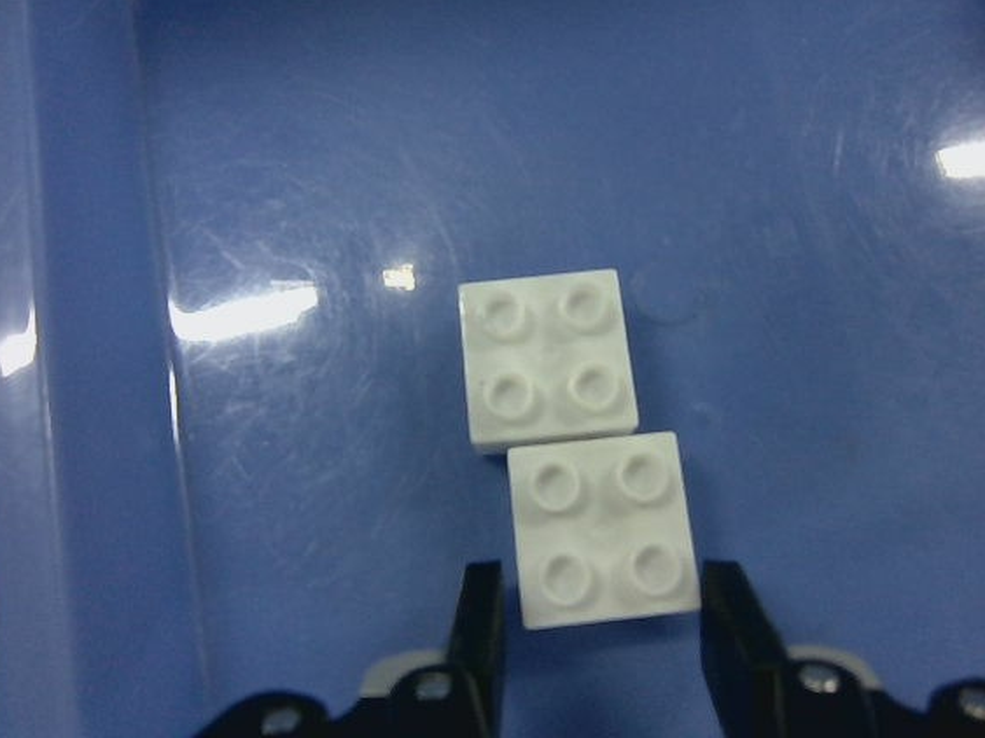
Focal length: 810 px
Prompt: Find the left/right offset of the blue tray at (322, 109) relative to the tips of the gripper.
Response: Something like 6.4 centimeters to the left.

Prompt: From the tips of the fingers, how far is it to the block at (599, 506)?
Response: approx 2.9 centimeters

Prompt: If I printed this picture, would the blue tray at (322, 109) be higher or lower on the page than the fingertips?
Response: The blue tray at (322, 109) is higher in the picture.

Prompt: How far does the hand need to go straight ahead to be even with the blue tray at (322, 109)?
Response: Roughly 4.2 centimeters.

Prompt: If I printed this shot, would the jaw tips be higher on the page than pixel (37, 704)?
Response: Yes.

